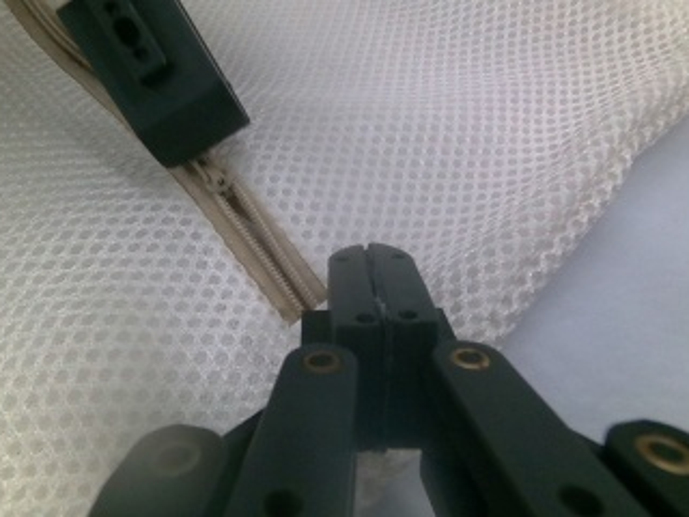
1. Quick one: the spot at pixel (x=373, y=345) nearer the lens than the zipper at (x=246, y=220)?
yes
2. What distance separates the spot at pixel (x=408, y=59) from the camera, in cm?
around 17.3 centimeters
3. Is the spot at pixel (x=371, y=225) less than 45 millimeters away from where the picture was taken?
no
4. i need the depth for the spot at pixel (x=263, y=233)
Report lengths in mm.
around 99 millimeters
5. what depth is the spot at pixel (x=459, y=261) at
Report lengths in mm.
around 98 millimeters
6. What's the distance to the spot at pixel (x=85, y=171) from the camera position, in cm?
around 10.2 centimeters
